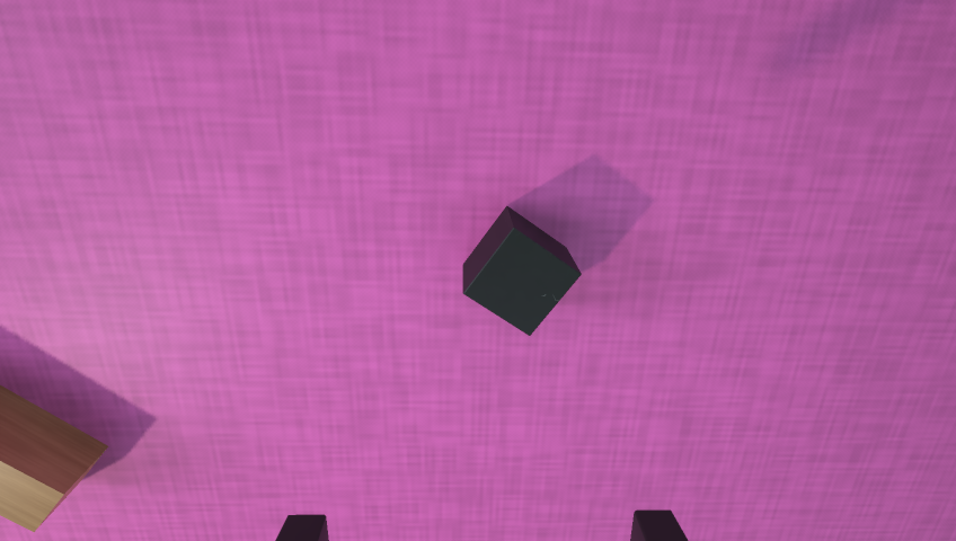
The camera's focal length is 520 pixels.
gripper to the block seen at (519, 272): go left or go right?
Should be right.
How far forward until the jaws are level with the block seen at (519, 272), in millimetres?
It's 112 millimetres.
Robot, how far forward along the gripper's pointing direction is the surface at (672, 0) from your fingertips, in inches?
Roughly 5.7 inches.
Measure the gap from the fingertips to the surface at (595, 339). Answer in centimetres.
Close to 16.6 centimetres.
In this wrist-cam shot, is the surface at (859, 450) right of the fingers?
Yes.
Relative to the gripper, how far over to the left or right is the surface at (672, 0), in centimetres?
My estimate is 8.4 centimetres to the right.
